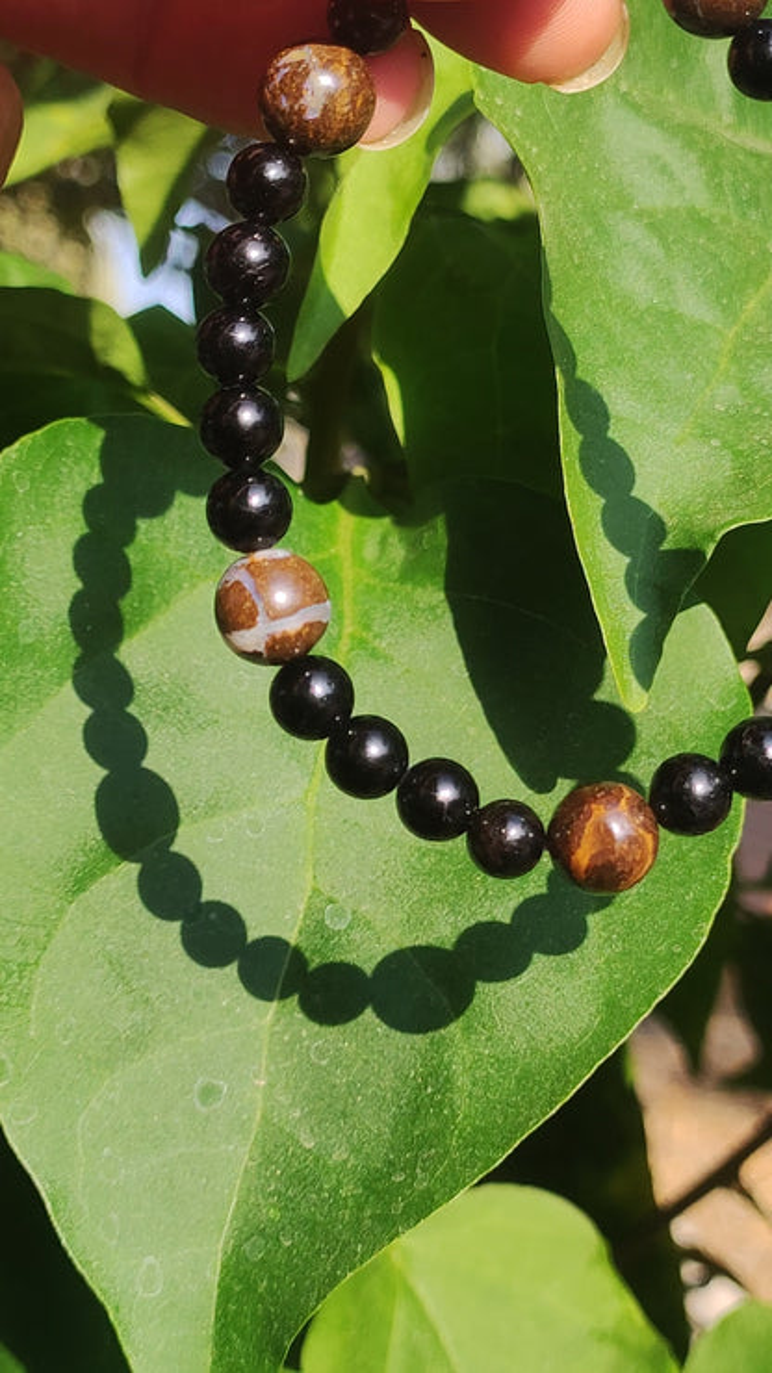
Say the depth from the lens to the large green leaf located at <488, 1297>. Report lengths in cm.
Around 20.3 cm.
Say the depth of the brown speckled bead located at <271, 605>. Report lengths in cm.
Around 16.5 cm.
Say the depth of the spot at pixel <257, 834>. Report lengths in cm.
Around 17.3 cm.
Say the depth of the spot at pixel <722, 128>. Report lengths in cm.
Around 18.0 cm.
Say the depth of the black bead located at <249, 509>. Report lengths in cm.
Around 16.8 cm.
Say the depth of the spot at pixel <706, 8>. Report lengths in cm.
Around 16.4 cm.
